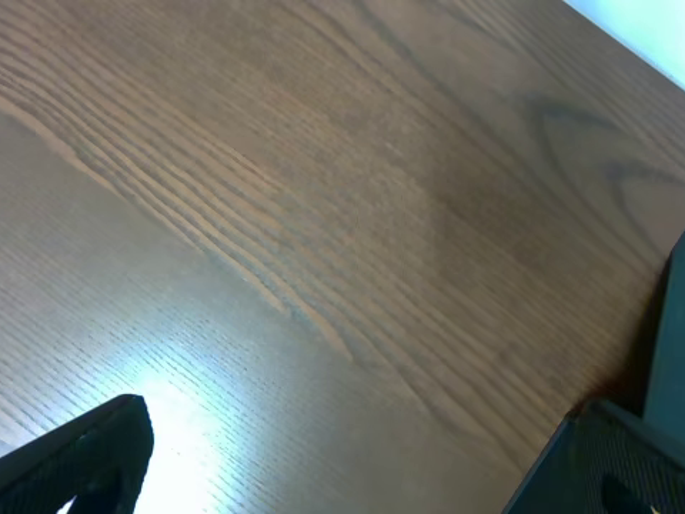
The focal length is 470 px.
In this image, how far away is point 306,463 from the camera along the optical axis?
349 mm

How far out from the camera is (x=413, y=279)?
0.364 meters

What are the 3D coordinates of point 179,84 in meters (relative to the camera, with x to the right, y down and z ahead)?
(-0.128, -0.135, 0.368)

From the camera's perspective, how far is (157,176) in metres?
0.361

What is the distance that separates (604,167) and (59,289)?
443 mm

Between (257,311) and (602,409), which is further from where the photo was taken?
(257,311)

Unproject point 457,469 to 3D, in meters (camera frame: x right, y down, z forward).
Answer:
(0.089, 0.164, 0.354)

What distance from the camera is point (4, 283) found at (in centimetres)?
34.9

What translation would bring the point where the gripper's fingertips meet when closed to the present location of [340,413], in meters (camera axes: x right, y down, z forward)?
(-0.004, 0.085, 0.258)

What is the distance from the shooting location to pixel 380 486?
35.0 centimetres

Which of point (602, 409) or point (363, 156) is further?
point (363, 156)

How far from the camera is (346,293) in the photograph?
36.1cm

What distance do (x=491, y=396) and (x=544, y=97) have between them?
0.250 m

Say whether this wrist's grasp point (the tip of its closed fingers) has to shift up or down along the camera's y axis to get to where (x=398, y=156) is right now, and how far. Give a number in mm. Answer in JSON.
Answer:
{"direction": "up", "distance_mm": 115}

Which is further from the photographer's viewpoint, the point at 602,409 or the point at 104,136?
the point at 104,136

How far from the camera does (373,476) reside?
351 millimetres

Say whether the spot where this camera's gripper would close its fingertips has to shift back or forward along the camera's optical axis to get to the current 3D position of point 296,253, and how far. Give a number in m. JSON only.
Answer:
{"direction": "forward", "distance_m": 0.266}

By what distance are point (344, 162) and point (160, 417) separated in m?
0.239

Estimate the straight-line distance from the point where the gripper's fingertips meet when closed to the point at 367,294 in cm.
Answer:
26.7

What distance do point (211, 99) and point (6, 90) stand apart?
0.155 metres

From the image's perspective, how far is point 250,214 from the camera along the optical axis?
362 mm

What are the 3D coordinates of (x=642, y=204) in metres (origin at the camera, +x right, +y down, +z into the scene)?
(0.253, -0.044, 0.379)

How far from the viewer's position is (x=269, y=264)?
0.360 m

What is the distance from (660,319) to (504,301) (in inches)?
4.56

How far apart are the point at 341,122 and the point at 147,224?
170 mm
